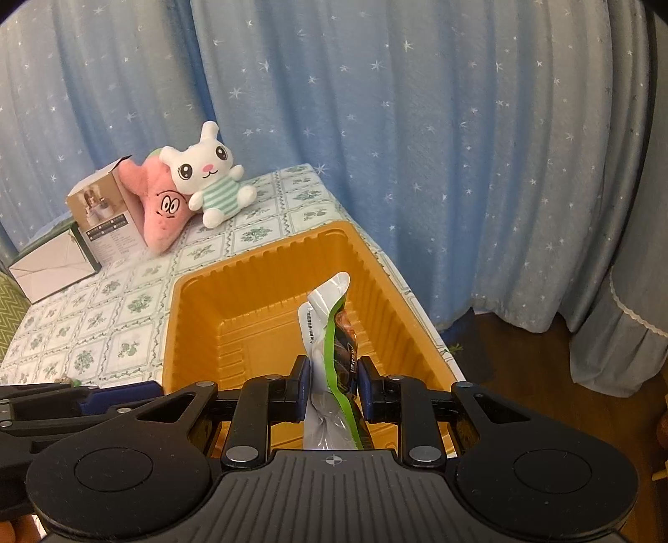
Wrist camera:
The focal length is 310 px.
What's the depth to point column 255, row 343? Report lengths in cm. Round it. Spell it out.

Thirty-three centimetres.

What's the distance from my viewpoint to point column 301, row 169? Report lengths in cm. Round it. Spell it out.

Sixty-nine centimetres.

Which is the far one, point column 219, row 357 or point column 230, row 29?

Point column 230, row 29.

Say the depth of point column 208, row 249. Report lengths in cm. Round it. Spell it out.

Forty-nine centimetres.

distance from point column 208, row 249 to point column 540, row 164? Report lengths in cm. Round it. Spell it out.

Ninety centimetres.

